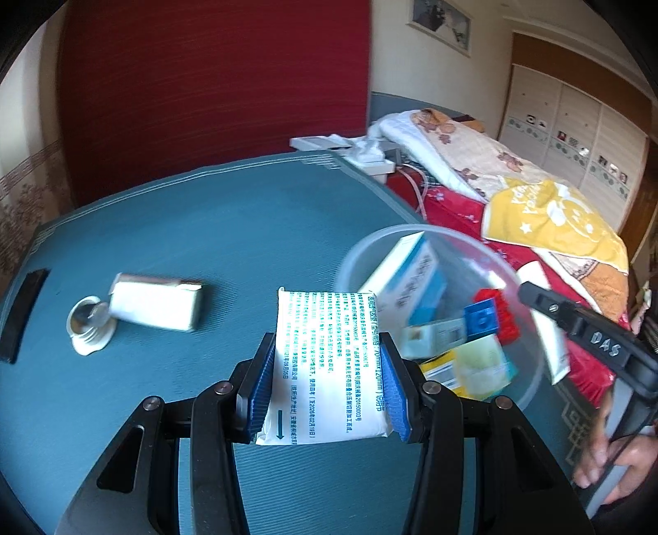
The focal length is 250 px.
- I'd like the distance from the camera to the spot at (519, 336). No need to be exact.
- The depth is 8 in.
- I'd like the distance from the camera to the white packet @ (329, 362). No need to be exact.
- The depth is 4 in.
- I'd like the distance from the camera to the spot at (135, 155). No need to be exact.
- The depth is 31 in.
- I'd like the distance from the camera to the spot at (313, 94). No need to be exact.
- The depth is 44 in.
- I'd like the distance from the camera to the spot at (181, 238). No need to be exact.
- The depth is 12 in.
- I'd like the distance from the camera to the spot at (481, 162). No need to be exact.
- The depth is 46 in.
